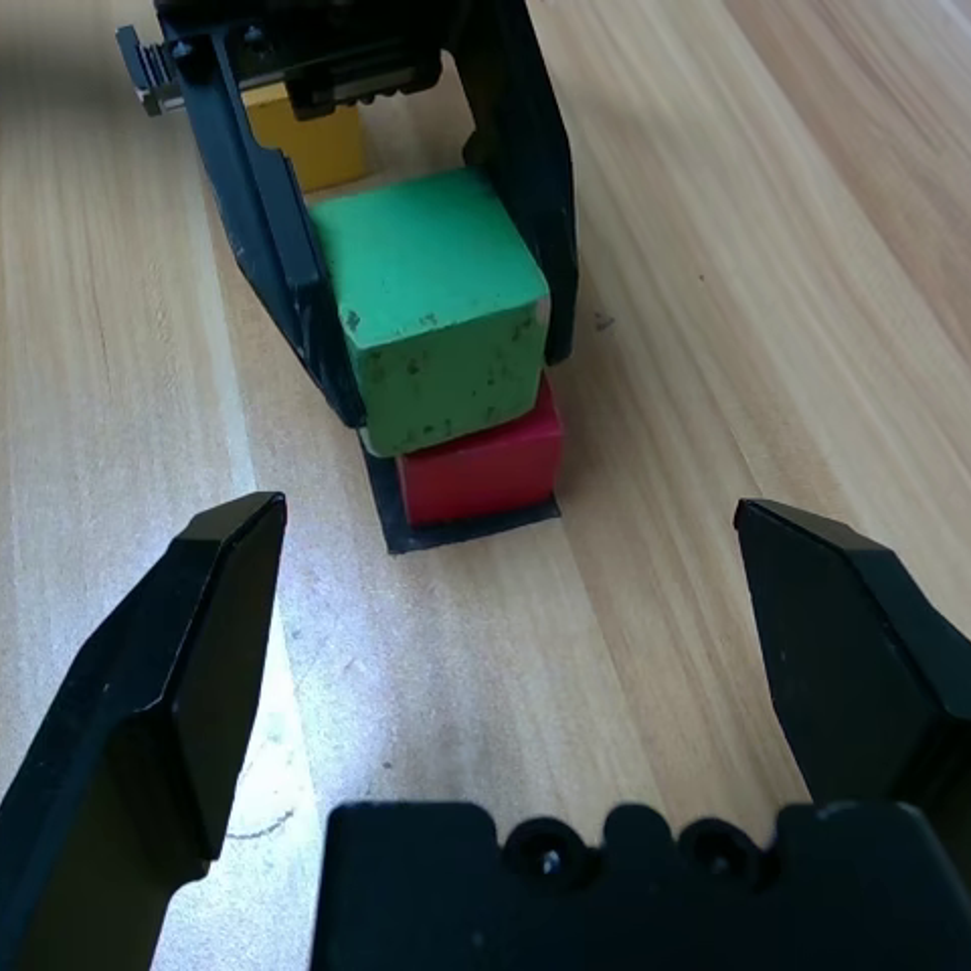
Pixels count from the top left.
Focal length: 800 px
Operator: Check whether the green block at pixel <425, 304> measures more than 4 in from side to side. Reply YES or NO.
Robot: NO
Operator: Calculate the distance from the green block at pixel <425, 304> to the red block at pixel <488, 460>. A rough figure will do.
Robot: 2 in
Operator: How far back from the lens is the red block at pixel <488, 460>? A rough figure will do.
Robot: 8 in
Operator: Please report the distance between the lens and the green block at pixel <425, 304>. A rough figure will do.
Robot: 6 in
